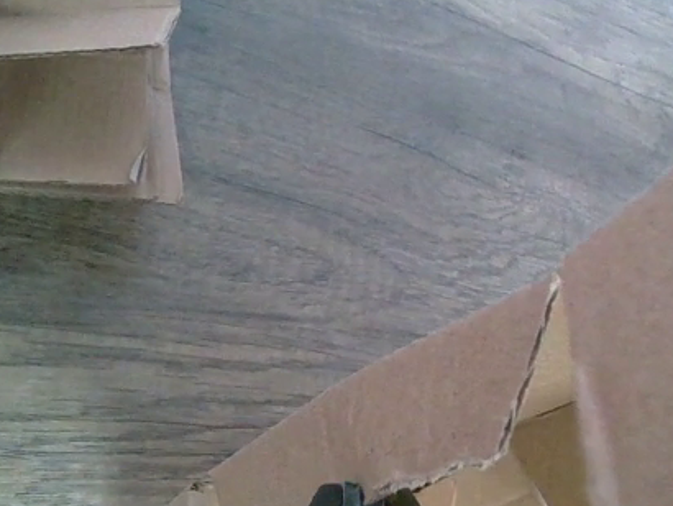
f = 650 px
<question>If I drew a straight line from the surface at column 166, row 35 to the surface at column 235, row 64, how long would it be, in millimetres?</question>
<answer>92 mm</answer>
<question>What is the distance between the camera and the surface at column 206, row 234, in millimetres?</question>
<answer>233 mm</answer>
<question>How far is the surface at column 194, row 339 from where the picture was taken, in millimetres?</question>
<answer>218 mm</answer>
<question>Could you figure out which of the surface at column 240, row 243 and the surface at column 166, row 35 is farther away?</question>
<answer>the surface at column 240, row 243</answer>
